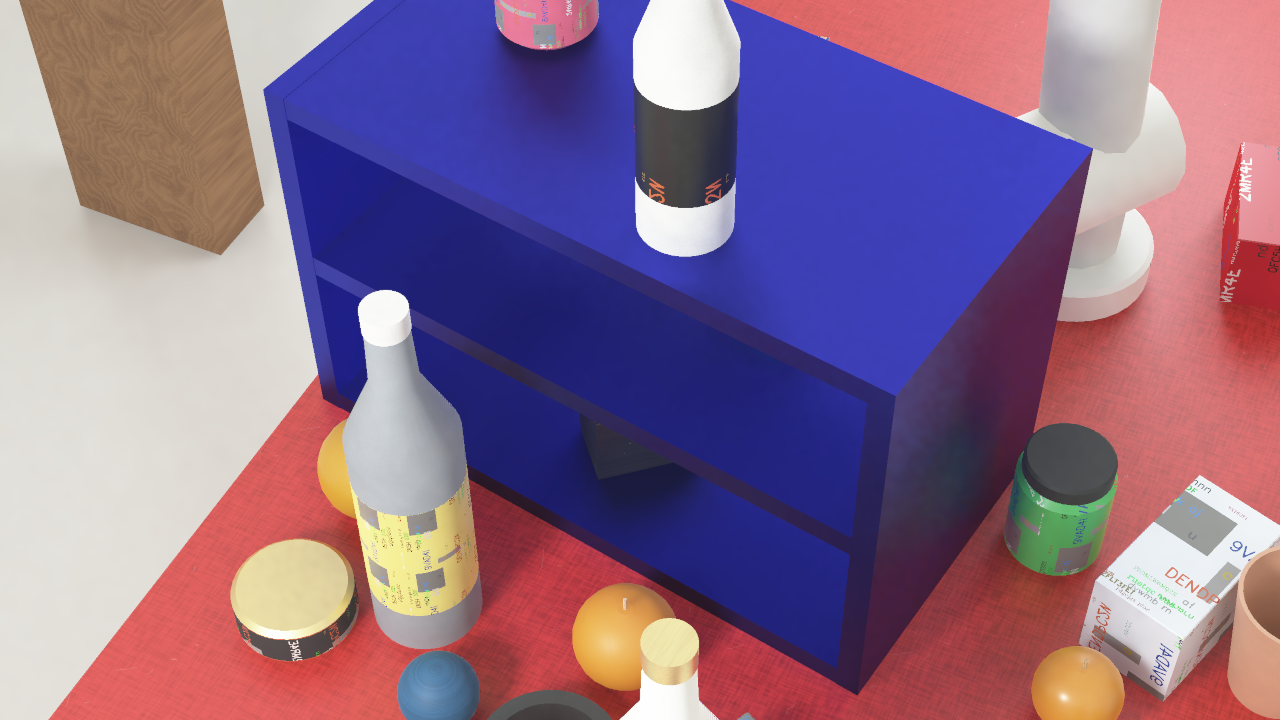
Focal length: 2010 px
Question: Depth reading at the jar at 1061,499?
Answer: 1.35 m

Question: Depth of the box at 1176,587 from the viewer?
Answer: 1.32 m

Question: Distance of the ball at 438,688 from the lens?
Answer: 1.30 m

